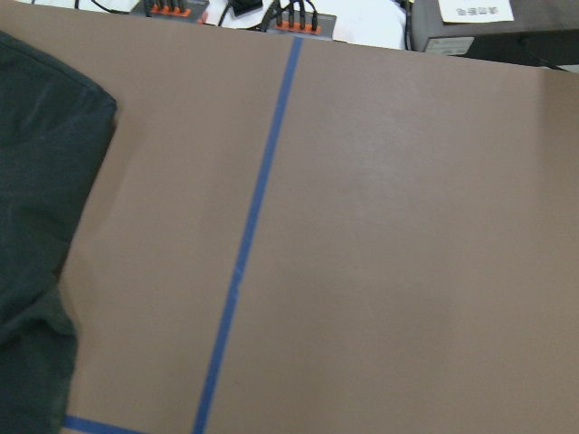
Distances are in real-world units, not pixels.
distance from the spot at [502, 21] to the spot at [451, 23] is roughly 5.8 cm
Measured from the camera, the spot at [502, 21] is 47.5 cm away.
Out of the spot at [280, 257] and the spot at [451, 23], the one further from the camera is the spot at [451, 23].
